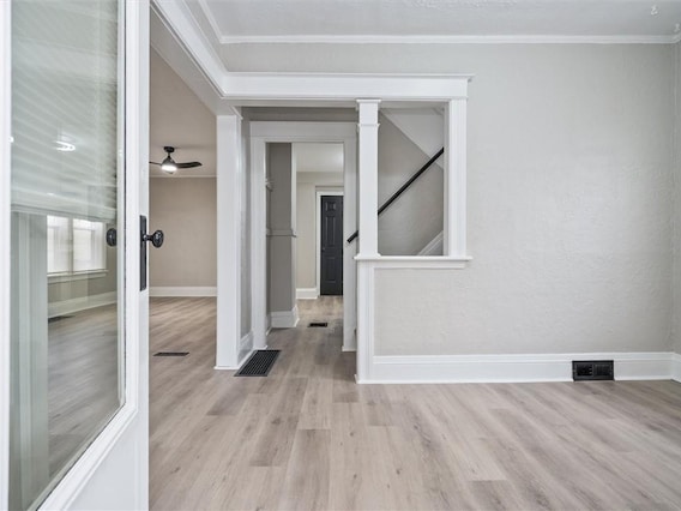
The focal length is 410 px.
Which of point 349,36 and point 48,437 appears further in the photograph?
point 349,36

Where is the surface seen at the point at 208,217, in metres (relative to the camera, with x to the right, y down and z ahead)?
(-2.51, -0.72, 7.74)

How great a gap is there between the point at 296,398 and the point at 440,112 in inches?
92.2

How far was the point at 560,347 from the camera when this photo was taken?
2.75 metres

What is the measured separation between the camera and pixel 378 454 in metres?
1.74

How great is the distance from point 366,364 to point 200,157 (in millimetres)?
5063

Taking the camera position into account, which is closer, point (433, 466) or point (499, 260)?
point (433, 466)

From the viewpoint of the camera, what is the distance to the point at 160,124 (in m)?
4.77

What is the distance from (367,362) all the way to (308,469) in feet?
3.71

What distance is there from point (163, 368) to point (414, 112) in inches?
107

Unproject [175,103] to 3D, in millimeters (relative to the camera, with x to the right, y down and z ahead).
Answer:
(-1643, -1513, 4070)

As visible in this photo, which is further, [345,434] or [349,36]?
[349,36]

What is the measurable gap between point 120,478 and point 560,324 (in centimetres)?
267

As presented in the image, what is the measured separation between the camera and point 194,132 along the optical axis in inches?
202

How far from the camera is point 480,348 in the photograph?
2738mm

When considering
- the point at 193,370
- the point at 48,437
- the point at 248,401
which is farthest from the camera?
the point at 193,370

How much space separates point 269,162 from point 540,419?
352cm

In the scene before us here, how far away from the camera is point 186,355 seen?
134 inches

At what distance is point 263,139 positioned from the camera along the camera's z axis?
3567mm

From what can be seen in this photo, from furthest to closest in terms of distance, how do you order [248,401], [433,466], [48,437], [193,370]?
[193,370], [248,401], [433,466], [48,437]

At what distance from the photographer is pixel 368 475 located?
5.17 feet

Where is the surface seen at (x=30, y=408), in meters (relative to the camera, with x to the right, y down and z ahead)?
(-0.57, 0.28, 0.75)

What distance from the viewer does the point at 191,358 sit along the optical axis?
332cm
